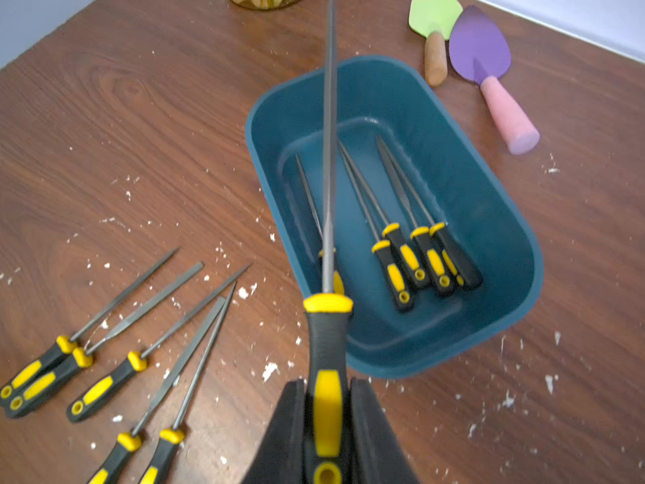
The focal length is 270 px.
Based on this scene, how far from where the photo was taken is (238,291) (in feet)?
0.835

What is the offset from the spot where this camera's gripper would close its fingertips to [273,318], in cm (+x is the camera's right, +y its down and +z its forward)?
(-4.6, 1.4, 15.1)

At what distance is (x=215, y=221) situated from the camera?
28.2 cm

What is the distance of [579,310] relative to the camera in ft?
0.816

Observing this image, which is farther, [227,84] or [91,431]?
[227,84]

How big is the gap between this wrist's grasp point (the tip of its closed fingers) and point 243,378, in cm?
16.1

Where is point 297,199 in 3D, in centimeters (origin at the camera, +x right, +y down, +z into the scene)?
(-2.7, -4.2, 28.8)

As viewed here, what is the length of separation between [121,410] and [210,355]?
8.2 cm

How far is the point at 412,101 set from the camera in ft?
0.840

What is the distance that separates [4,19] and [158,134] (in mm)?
316

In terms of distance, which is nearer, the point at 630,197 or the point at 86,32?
the point at 630,197

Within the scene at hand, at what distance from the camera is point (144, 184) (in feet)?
0.984

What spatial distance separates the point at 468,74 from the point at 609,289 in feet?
0.863

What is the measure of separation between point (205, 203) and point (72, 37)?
1.250ft

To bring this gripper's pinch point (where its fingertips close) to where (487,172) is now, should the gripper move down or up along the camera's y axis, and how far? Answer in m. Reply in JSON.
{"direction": "up", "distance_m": 0.101}

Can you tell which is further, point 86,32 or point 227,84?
point 86,32

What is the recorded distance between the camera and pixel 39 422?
0.217 metres

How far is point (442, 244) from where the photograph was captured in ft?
0.822

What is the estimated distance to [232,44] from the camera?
15.21 inches

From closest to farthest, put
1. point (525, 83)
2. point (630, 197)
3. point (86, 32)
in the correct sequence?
point (630, 197) < point (525, 83) < point (86, 32)

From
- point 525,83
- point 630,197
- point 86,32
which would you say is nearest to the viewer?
point 630,197

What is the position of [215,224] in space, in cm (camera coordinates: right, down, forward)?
(-11.3, -1.8, 28.0)

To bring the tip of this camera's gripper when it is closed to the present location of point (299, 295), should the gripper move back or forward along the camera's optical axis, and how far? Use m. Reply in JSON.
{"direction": "forward", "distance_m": 0.158}

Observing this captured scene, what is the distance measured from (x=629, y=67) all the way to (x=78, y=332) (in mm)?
678

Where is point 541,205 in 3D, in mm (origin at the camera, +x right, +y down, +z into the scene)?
(222, -35, 288)

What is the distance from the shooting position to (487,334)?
0.177 metres

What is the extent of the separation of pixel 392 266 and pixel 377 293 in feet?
0.088
